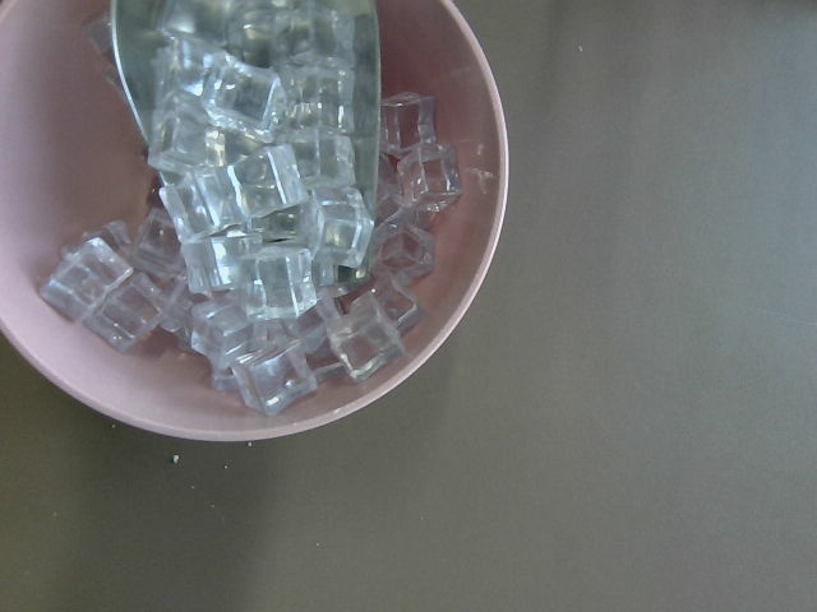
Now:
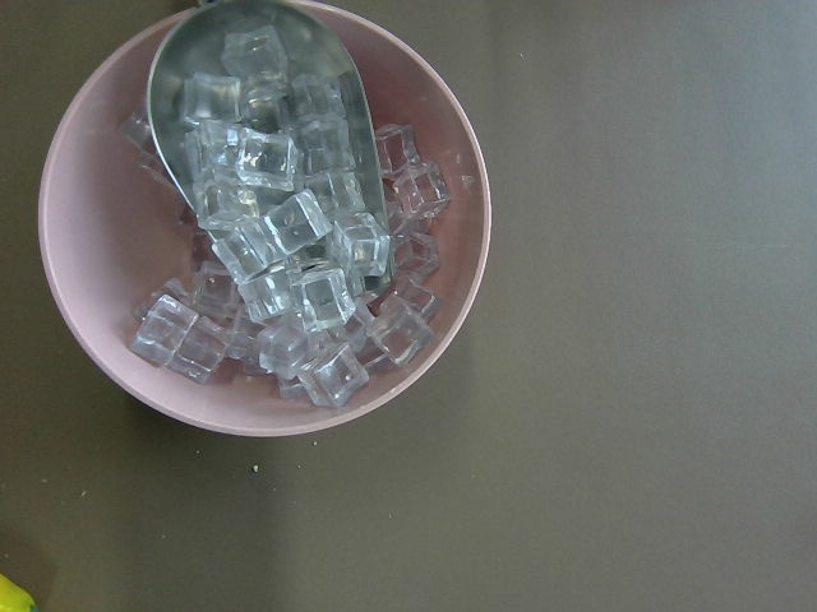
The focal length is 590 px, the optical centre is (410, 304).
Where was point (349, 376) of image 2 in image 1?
[291, 381]
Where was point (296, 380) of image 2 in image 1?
[230, 372]
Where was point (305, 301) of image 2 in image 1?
[257, 280]
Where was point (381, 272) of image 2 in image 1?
[356, 263]
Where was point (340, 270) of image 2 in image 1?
[306, 251]
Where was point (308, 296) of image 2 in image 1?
[260, 275]
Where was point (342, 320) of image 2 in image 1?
[294, 313]
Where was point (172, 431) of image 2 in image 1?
hidden
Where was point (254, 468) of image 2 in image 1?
[174, 458]
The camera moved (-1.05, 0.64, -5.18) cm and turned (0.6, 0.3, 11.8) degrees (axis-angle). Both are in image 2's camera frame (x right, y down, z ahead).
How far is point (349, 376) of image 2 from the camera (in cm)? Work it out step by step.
Match in image 1: (291, 381)
Lens distortion: small
With the camera's turn undone = (291, 381) rotated by (-0.6, -0.3, -11.8) degrees = (307, 410)
Parallax in x = 307 - 349 = -42 px
Pixels from centre = 307 - 410 = -103 px
Depth = (focal length * move right - pixels from centre * move ahead) / parallax = (590 * (-1.05) - (-103) * (-5.18)) / (-42) = (-619.5 - 533.54) / (-42) = -1153.04 / (-42) = 27.5 cm
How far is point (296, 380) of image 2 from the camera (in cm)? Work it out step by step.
Match in image 1: (230, 372)
Lens distortion: small
With the camera's turn undone = (230, 372) rotated by (-0.6, -0.3, -11.8) degrees = (245, 414)
Parallax in x = 245 - 296 = -51 px
Pixels from centre = 245 - 410 = -165 px
Depth = (focal length * move right - pixels from centre * move ahead) / parallax = (590 * (-1.05) - (-165) * (-5.18)) / (-51) = (-619.5 - 854.7) / (-51) = -1474.2 / (-51) = 28.9 cm
